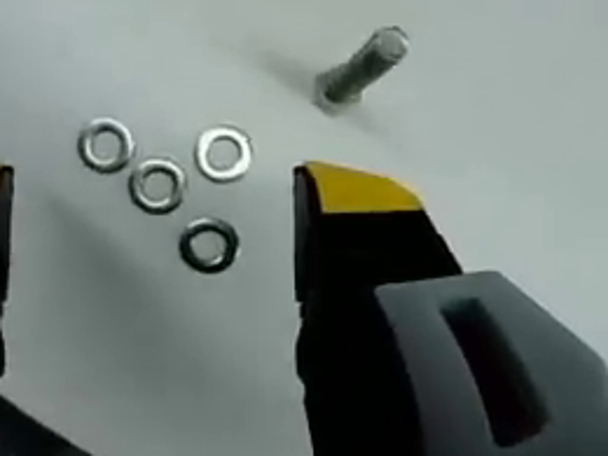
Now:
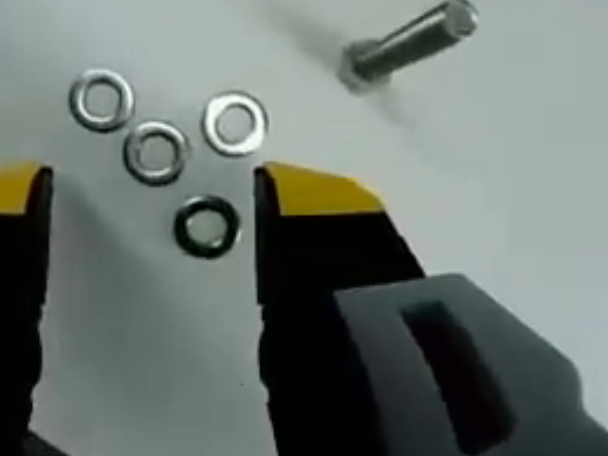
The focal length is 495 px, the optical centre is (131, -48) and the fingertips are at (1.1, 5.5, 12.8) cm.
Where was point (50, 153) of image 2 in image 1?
[64, 194]
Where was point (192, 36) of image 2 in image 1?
[179, 81]
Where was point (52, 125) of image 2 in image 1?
[65, 171]
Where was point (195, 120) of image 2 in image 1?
[188, 154]
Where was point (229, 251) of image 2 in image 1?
[231, 265]
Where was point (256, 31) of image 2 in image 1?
[236, 69]
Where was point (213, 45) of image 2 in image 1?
[200, 86]
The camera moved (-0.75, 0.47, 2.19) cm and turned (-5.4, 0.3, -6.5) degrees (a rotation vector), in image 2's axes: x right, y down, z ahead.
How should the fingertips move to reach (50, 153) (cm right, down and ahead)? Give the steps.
Match in image 1: (64, 194)
Lens distortion: too large to triangulate
Depth by eye ≈ 13.7 cm
Right of the camera ≈ -2.4 cm
Down from the camera ≈ 6.0 cm
Offset = (right, down, depth) - fingertips = (-2.4, 6.0, 13.7) - (1.1, 5.5, 12.8) = (-3.5, 0.5, 0.9) cm
Is that point where the fingertips would close? maybe
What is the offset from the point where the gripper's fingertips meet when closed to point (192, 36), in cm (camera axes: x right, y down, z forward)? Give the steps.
Match in image 1: (179, 81)
Lens distortion: small
Without the rotation = (179, 81) rotated by (5.4, -0.3, 6.5) degrees = (163, 37)
Shift in x = 163 - 192 = -29 px
Pixels from centre = 163 - 131 = 32 px
Depth = (focal length × move right - pixels from centre × move ahead) / shift = (495 × (-0.75) - 32 × 2.19) / (-29) = (-371.25 - 70.08) / (-29) = -441.33 / (-29) = 15.2 cm
Right of the camera = (x - centre x) × depth / focal length = (192 - 131) × 15.2 / 495 = 1.9 cm
Down from the camera = (y - centre y) × depth / focal length = (36 - (-48)) × 15.2 / 495 = 2.6 cm
Offset = (right, down, depth) - fingertips = (1.9, 2.6, 15.2) - (1.1, 5.5, 12.8) = (0.8, -2.9, 2.4) cm
Is that point where the fingertips would close? no
